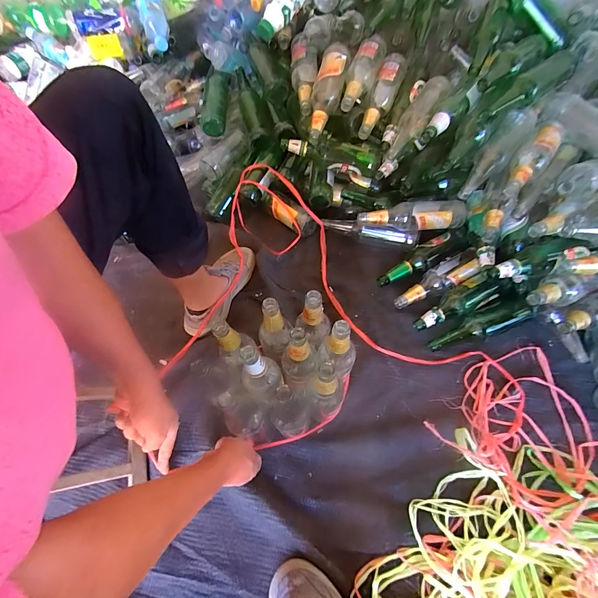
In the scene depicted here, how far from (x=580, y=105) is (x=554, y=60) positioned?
120 mm

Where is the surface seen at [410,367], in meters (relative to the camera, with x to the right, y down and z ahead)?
(0.248, 0.153, 0.719)

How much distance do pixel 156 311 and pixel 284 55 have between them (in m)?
0.774

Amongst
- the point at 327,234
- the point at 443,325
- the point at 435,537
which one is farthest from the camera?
the point at 327,234

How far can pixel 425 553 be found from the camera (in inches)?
21.52

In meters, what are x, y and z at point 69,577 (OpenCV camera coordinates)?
(-0.177, 0.215, 0.249)

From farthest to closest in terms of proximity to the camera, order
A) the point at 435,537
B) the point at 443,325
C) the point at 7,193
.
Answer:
the point at 443,325 → the point at 435,537 → the point at 7,193

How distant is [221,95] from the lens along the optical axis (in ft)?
3.057

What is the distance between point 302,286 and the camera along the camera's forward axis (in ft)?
2.708

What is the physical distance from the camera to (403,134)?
77.5 centimetres

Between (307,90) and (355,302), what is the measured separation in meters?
0.537

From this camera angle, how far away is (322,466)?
626mm

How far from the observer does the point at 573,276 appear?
0.627 metres

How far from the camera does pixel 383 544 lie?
0.554 m

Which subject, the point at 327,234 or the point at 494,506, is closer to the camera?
the point at 494,506

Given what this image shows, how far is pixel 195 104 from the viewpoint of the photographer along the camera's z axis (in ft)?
3.383

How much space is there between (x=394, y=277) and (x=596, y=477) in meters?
0.512

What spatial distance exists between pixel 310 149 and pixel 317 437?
2.247ft

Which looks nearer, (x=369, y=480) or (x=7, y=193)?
(x=7, y=193)

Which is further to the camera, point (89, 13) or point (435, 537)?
point (89, 13)

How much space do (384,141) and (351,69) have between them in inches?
7.53

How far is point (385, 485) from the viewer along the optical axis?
1.990ft

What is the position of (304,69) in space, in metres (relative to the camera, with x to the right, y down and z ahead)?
(0.015, -0.583, 0.820)
